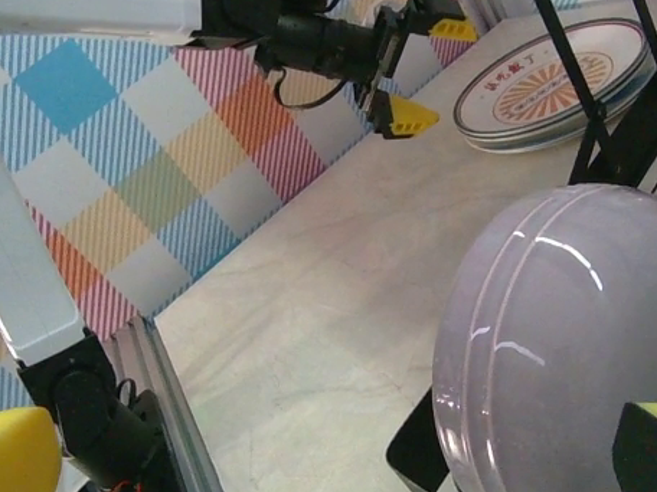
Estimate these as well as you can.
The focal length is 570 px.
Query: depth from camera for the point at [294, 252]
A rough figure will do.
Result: About 68 cm.
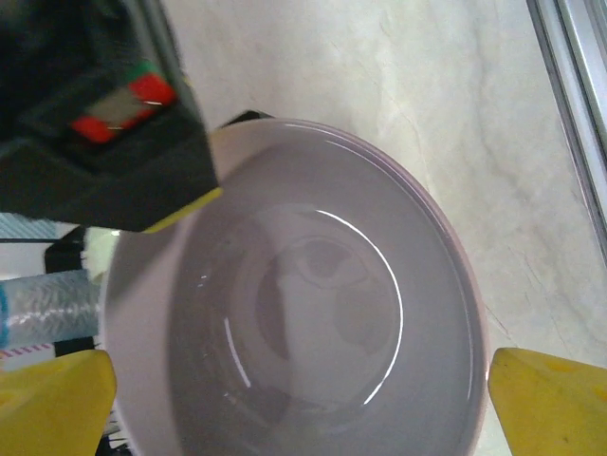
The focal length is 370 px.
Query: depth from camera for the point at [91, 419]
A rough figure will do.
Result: About 8 cm.
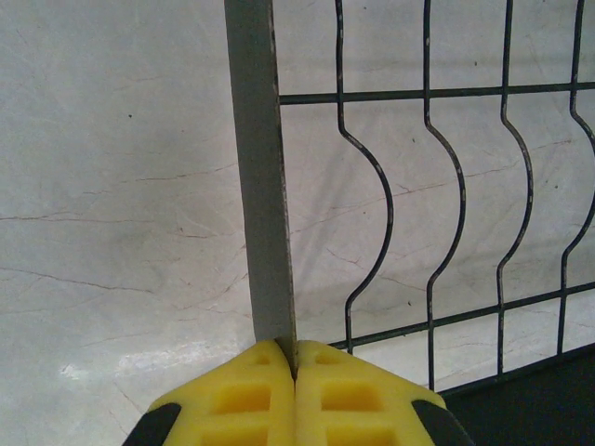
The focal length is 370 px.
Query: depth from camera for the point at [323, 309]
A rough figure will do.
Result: About 16 cm.
